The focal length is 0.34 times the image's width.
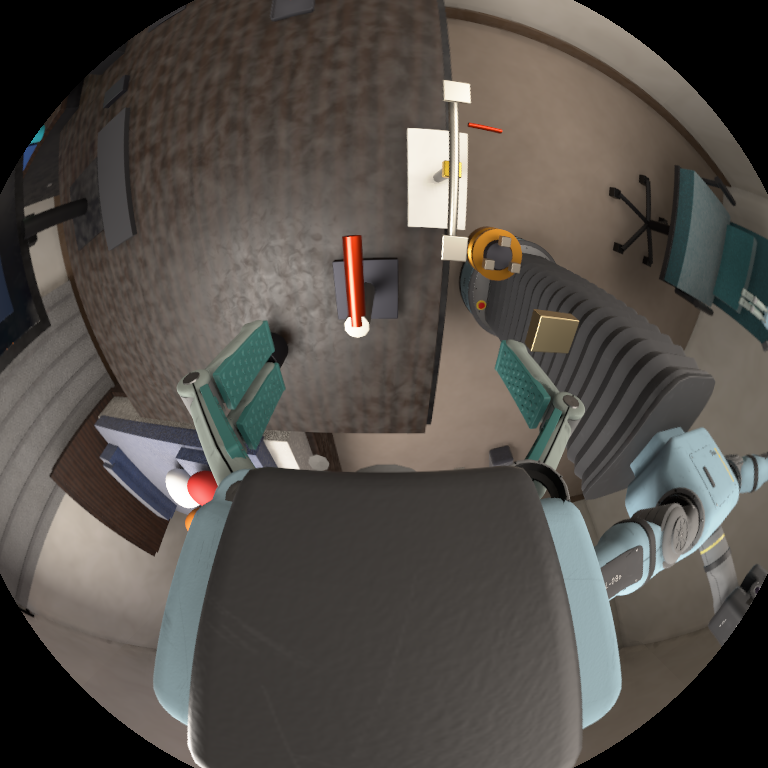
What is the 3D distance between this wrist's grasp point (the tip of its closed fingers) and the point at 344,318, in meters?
0.48

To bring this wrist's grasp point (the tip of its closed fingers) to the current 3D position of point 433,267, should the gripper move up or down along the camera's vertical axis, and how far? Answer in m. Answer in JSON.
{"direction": "up", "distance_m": 0.243}

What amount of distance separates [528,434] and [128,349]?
2.73m

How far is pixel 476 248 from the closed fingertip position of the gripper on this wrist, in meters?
0.43

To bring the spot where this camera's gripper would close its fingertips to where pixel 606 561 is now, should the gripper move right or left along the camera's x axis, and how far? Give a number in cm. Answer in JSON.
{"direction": "right", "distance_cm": 23.4}

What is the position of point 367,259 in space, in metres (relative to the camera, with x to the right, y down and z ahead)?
(-0.035, -0.261, 0.498)

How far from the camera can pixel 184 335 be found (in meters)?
0.63

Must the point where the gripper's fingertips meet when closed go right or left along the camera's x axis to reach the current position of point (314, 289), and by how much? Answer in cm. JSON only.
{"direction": "left", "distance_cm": 16.4}

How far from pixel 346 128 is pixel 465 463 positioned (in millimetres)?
2459

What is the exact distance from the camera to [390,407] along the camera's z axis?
0.79 m

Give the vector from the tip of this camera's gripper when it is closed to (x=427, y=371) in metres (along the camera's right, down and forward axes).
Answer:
(0.118, -0.019, 0.572)

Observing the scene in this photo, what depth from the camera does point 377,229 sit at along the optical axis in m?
0.48

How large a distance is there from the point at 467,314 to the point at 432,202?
1.02 meters

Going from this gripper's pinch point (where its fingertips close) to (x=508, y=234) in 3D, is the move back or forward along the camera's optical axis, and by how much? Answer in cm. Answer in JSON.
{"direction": "forward", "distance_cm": 27.6}

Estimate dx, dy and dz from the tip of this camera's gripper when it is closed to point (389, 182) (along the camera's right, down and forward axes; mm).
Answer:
(9, -391, 279)

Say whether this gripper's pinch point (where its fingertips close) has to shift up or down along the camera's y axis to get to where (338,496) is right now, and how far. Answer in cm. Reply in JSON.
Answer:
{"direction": "down", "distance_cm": 2.6}

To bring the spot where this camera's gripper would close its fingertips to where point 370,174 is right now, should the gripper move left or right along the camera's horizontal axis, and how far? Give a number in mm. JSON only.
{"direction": "left", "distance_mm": 29}

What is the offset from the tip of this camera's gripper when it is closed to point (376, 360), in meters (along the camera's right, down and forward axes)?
(-0.022, -0.047, 0.553)

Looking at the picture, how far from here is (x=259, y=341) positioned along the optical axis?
4.43 inches

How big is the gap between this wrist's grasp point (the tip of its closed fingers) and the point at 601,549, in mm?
320
